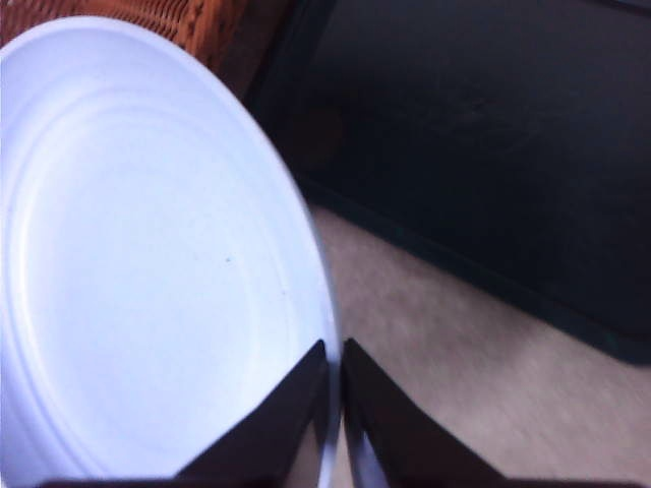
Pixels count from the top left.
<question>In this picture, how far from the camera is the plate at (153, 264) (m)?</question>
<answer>The camera is 0.163 meters from the plate at (153, 264).</answer>
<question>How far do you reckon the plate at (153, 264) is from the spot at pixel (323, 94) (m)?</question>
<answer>0.162 meters</answer>
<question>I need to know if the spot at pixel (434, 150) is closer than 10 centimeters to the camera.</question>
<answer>No.</answer>
